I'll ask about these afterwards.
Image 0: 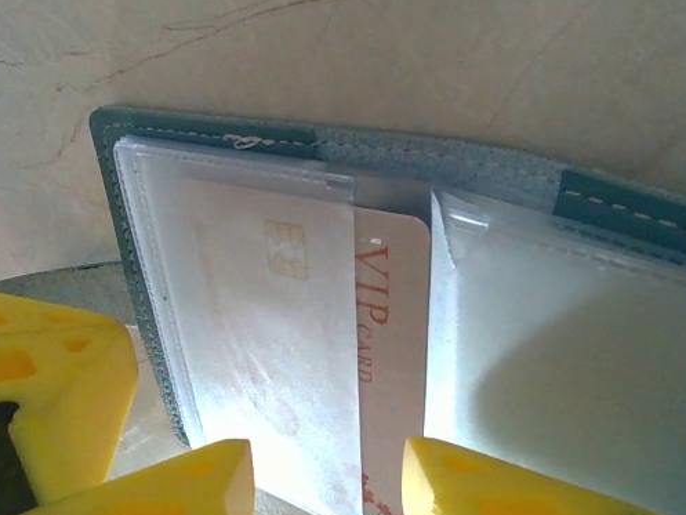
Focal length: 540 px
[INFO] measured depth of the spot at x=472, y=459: 8.0cm.
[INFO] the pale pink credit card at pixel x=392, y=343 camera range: 9.8cm.
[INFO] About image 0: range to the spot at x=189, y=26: 9.9cm.
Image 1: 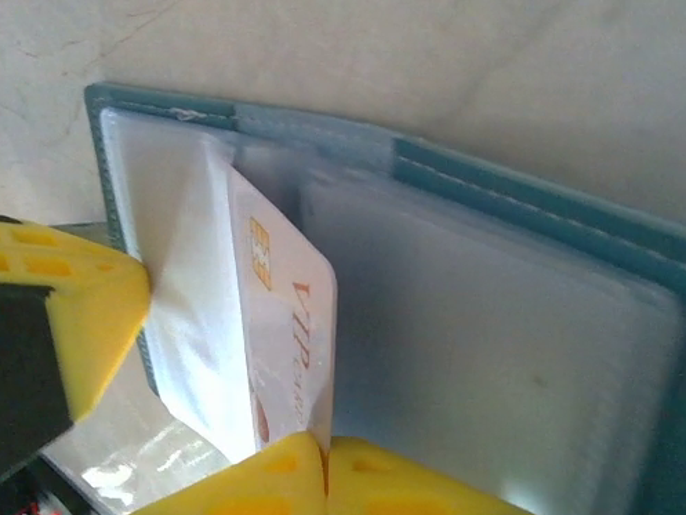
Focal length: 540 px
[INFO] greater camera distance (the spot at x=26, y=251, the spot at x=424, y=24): The spot at x=26, y=251.
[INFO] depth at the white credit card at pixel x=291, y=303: 9.7cm.
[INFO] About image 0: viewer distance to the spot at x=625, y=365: 8.1cm.
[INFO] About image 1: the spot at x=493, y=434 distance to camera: 9.6cm.
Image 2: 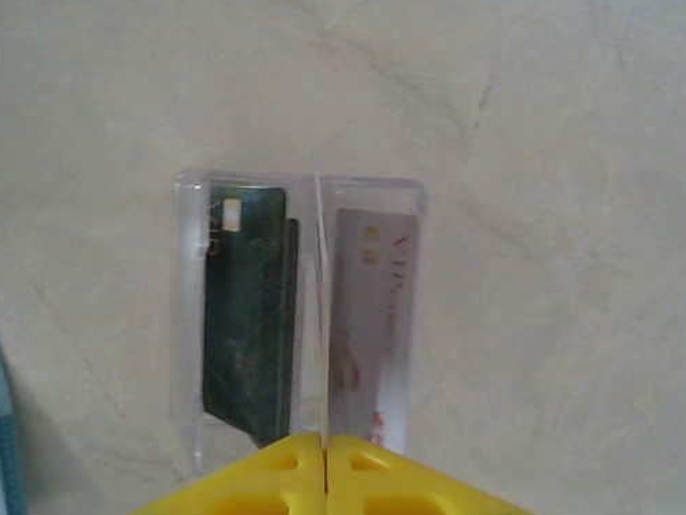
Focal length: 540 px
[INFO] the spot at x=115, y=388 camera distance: 21.7cm.
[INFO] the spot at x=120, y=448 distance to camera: 22.0cm.
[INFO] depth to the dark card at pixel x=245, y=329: 20.2cm.
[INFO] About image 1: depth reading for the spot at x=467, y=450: 10.2cm.
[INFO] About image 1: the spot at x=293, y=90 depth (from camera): 10.2cm.
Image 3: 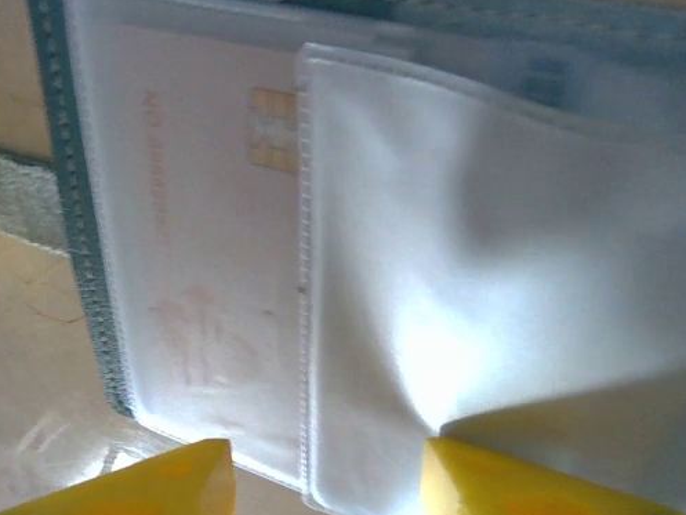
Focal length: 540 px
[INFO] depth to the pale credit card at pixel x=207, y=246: 9.5cm.
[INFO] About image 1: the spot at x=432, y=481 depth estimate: 7.3cm.
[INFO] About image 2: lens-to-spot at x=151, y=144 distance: 20.7cm.
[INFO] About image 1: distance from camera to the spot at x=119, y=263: 13.9cm.
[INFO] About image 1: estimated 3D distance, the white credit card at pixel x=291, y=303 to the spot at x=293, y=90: 4.0cm.
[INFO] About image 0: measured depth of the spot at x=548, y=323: 8.4cm.
